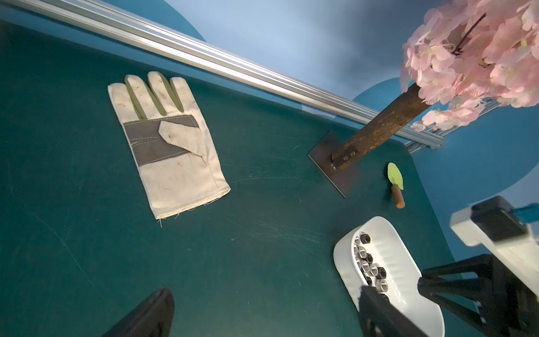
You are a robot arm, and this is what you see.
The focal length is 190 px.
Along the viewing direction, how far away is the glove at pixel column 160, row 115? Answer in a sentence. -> Its depth is about 33.2 centimeters.
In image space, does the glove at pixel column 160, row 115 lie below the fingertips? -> No.
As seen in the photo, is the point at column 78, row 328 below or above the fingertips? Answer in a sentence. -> In the photo, the point at column 78, row 328 is below the fingertips.
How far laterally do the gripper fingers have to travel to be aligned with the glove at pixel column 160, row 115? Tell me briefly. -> Best guess: 18.7 centimeters left.
